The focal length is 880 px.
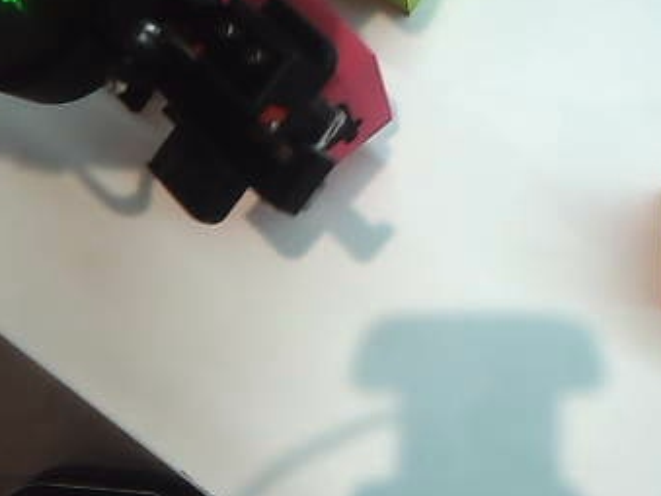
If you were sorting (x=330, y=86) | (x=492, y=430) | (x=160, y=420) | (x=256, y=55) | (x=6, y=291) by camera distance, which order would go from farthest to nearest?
1. (x=6, y=291)
2. (x=160, y=420)
3. (x=492, y=430)
4. (x=330, y=86)
5. (x=256, y=55)

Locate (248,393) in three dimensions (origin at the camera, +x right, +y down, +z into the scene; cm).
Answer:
(-3.1, 5.6, 35.0)

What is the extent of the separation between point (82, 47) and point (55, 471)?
3.296ft

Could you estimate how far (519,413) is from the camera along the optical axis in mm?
330

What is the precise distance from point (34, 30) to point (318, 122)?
0.109 m

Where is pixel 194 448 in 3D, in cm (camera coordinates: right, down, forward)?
(-5.2, 7.7, 34.8)

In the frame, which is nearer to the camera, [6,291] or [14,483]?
[6,291]

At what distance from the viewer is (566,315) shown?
1.101 ft

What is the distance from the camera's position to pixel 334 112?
30.4 cm

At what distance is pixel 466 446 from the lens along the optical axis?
0.330m

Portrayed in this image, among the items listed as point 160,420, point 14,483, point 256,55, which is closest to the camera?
point 256,55

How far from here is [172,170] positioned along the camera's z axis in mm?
244

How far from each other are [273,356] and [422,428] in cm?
6.4

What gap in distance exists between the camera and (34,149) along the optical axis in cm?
39.1

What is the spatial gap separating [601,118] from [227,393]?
18.6 cm

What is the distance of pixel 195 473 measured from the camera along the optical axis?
345 mm

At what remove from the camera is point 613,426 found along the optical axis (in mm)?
323

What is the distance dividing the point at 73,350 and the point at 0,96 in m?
0.119

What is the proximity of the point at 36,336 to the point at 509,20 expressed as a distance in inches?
9.21

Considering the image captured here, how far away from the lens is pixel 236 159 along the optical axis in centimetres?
21.3

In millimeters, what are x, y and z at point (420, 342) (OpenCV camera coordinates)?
(35, 37, 343)

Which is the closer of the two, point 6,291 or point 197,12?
point 197,12

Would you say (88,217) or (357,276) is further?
(88,217)
